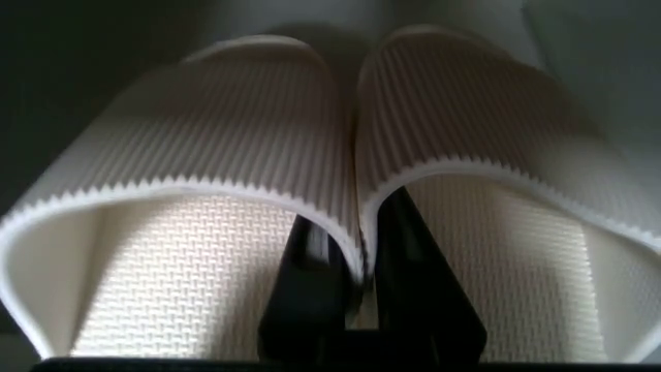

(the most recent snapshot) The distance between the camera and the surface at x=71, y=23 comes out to 23.0 cm.
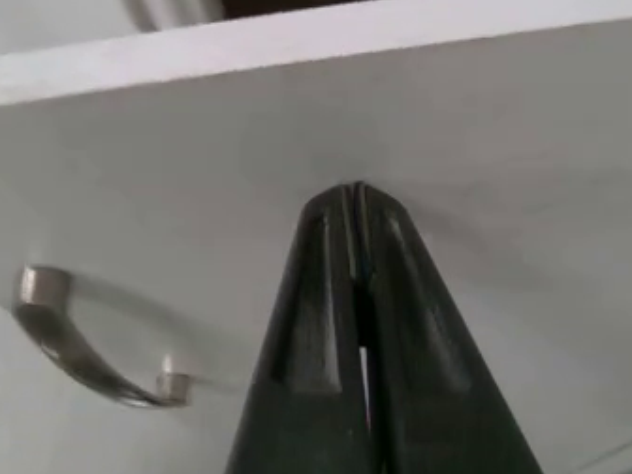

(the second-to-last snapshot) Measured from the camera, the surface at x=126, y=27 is 22.5 cm away.
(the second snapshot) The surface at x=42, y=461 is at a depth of 89.1 cm.
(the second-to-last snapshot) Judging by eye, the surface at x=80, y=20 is 23.1 cm from the camera.
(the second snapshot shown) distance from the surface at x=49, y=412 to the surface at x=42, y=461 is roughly 7.1 cm
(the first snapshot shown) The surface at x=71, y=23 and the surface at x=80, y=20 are 0.6 cm apart.
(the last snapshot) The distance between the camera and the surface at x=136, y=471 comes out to 86.1 cm.
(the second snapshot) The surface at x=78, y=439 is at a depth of 89.6 cm.
